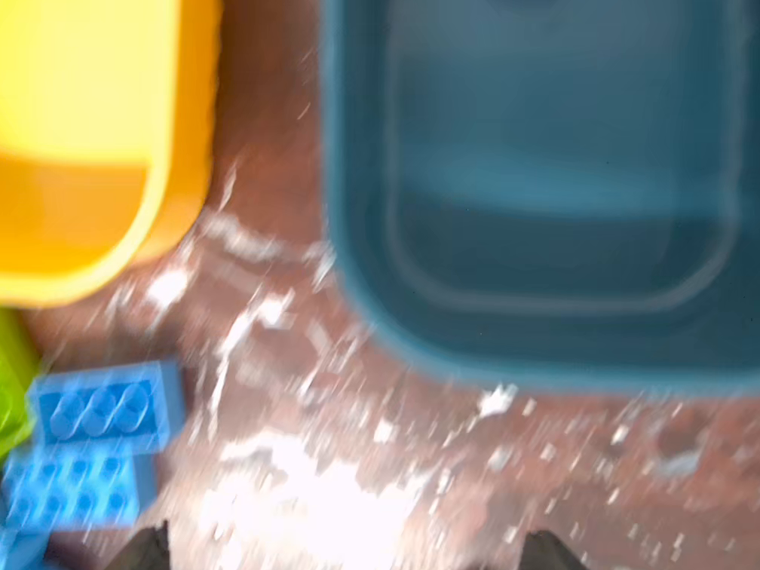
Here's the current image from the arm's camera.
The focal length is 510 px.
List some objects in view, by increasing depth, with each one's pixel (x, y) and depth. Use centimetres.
blue toy brick: [136, 409], 23.0 cm
blue toy brick: [59, 488], 23.8 cm

